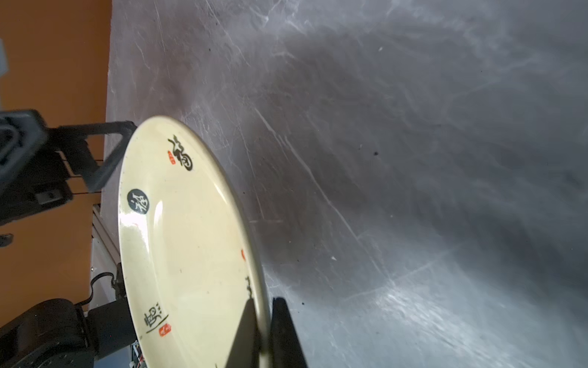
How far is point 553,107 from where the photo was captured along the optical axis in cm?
11.0

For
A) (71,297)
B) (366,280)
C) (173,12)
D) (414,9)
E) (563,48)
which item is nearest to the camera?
(563,48)

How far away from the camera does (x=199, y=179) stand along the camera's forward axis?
0.121 meters

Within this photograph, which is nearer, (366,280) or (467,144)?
(467,144)

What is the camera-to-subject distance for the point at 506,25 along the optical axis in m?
0.116

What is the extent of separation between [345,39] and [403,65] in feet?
0.131

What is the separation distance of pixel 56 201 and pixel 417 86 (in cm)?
30.5

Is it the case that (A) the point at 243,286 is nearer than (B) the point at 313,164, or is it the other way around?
(A) the point at 243,286

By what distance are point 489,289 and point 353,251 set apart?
6.3cm

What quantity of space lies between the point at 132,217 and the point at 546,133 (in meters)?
0.227

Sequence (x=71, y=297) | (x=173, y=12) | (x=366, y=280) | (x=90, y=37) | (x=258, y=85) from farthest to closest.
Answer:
(x=71, y=297) → (x=90, y=37) → (x=173, y=12) → (x=258, y=85) → (x=366, y=280)

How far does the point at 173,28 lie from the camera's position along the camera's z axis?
0.285 meters

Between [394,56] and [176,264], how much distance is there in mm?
171

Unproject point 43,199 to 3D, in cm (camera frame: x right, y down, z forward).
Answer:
(-22.1, 1.3, 19.9)

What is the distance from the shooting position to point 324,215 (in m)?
0.175

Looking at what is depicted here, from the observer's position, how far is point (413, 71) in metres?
0.137

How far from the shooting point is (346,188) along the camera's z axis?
0.164 meters

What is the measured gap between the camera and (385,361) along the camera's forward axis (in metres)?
0.157

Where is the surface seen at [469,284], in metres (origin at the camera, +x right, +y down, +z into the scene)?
(0.081, 0.043, 0.131)

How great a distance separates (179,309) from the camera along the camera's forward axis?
0.512 ft

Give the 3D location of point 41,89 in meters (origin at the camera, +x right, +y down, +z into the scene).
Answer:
(-0.457, -0.159, 0.395)

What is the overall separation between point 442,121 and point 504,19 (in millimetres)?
44

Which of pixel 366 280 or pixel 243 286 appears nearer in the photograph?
pixel 243 286
